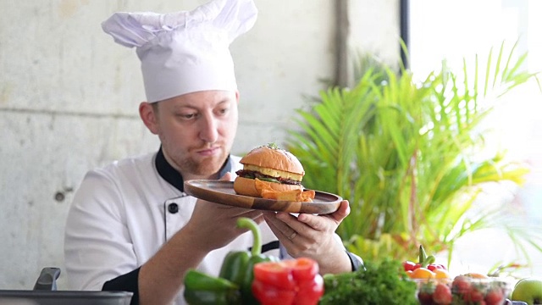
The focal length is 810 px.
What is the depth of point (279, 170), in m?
2.25
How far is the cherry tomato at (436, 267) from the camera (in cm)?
220.8
